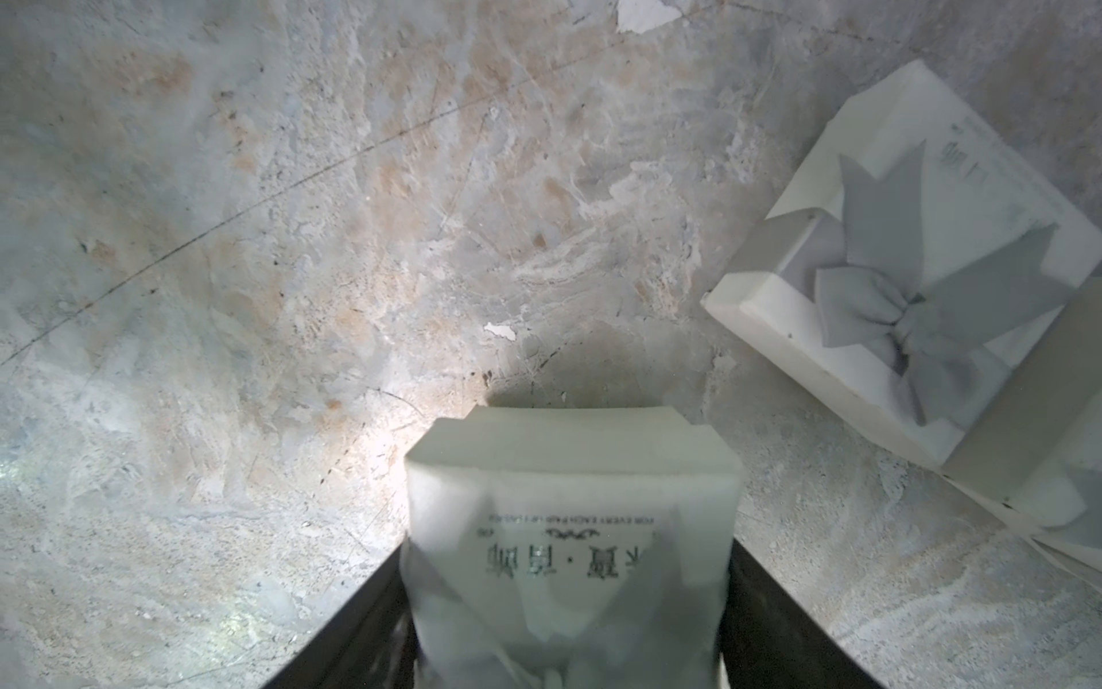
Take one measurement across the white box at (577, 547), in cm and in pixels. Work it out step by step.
Real span ≈ 6.9 cm
Edges: (402, 547), (730, 547)
Span in the image = 730 - 402 = 328 px
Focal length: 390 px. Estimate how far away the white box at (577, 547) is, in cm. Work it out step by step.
Depth = focal length * real span / span in the image = 390 * 6.9 / 328 = 8.2 cm
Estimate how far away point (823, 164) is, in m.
0.11
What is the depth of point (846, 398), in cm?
11.7
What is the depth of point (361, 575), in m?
0.15
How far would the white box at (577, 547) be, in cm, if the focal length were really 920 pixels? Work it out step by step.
Depth = focal length * real span / span in the image = 920 * 6.9 / 328 = 19.4 cm
